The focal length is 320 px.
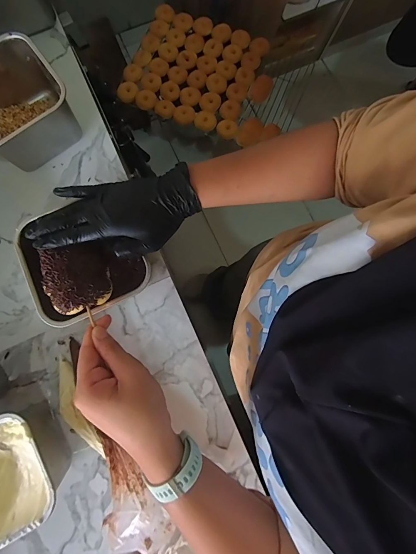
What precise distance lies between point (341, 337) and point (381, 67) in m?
1.82

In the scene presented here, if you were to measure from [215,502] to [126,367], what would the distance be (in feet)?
0.42

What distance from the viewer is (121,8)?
1177 millimetres

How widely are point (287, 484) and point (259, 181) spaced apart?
0.839 ft

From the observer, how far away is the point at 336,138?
1.040 feet

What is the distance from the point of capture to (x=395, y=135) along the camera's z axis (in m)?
0.25

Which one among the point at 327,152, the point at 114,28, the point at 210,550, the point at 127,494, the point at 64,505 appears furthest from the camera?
the point at 114,28

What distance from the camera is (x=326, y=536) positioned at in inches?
8.17

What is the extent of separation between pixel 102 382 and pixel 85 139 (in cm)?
38.7

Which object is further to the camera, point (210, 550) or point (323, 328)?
point (210, 550)

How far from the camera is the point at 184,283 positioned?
130.9 cm

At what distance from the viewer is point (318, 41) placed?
4.351 feet

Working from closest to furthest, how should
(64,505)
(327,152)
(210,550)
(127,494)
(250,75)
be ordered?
(210,550) < (327,152) < (127,494) < (64,505) < (250,75)

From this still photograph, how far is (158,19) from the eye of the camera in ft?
3.37

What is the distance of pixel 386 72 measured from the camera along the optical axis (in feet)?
4.88

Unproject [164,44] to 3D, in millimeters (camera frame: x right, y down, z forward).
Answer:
(-159, -845, 1033)

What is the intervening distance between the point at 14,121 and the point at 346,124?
0.48 metres

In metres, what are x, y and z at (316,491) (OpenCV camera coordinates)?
(0.063, 0.126, 0.214)

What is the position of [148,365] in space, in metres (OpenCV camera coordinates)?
(-0.086, 0.121, 0.463)

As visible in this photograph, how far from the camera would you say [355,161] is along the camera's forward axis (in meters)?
0.30

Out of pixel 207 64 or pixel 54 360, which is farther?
pixel 207 64

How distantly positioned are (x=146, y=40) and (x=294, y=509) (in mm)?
1297

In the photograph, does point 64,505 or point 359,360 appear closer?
point 359,360
